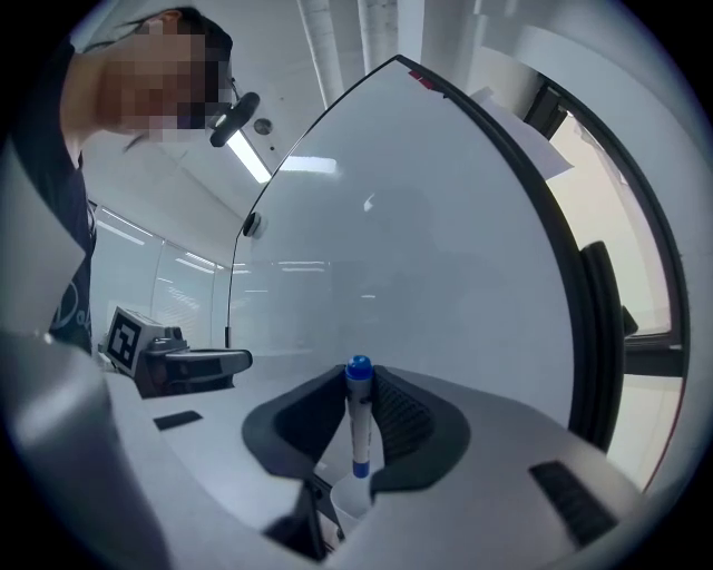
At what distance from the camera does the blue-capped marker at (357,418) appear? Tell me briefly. Roughly 101 millimetres from the viewpoint.
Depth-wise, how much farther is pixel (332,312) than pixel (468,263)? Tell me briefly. My estimate is 100 millimetres.
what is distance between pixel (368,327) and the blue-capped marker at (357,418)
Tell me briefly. Straight line: 93 millimetres.
